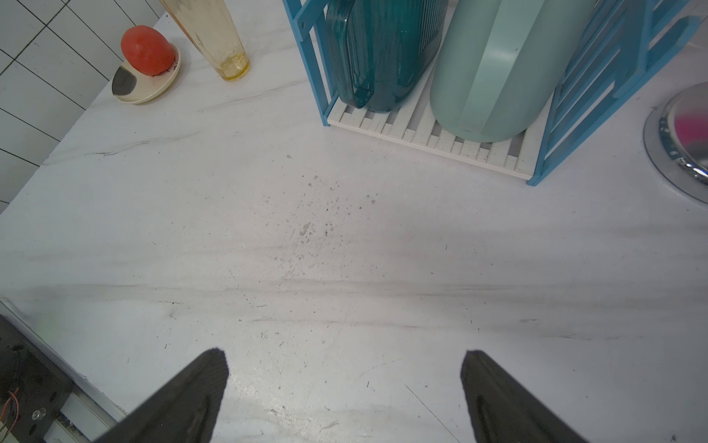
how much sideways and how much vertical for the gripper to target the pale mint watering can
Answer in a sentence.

Move the gripper 117 mm to the right and 115 mm up.

